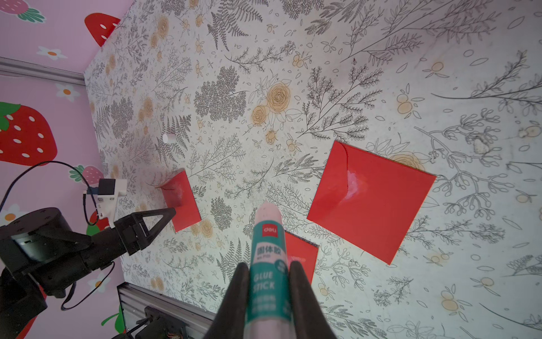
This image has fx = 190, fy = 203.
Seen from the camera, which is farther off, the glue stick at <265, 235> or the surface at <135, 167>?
the surface at <135, 167>
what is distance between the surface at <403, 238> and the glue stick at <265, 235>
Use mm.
about 208 mm
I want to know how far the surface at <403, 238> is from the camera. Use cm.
about 22.1 cm
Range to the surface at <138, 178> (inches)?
about 21.6 in
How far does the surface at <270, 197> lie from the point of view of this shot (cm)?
about 31.4 cm
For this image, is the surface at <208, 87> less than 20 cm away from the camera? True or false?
false
